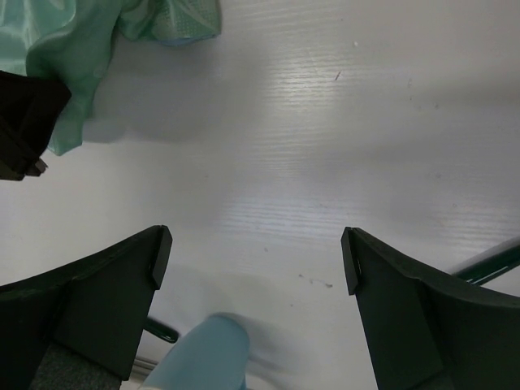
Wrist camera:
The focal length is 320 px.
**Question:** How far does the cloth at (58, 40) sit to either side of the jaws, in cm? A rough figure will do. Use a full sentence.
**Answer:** To be in line with the cloth at (58, 40), the fingertips should slide 15 centimetres to the left.

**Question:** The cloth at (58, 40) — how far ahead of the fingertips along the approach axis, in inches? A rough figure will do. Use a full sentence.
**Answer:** Depth-wise, along the approach, the cloth at (58, 40) lies in front of the fingers by 6 inches.

